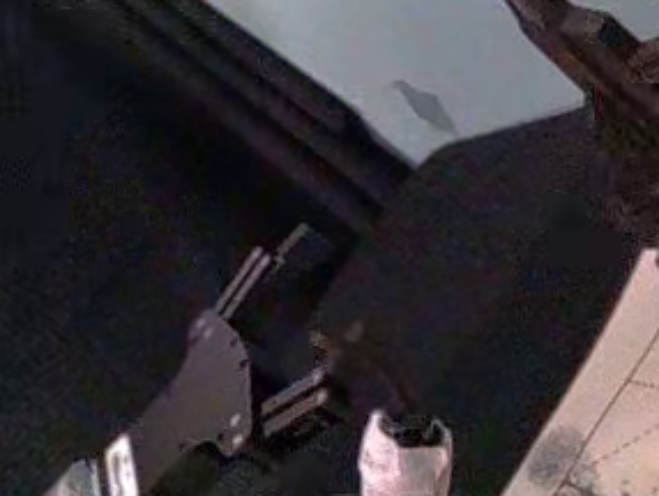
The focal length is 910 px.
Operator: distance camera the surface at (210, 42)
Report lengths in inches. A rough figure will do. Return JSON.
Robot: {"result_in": 36}
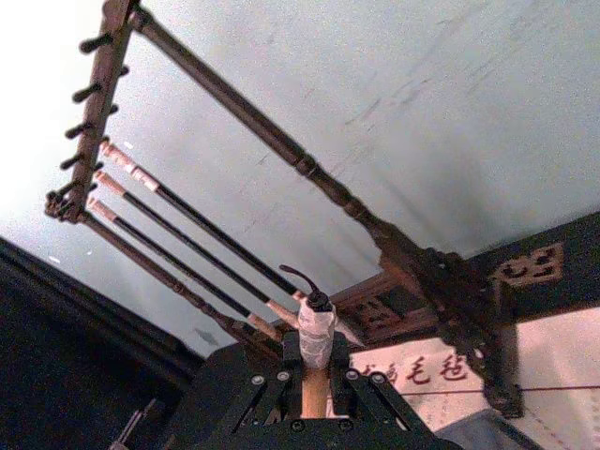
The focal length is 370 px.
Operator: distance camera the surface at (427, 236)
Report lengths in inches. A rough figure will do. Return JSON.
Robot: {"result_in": 15}
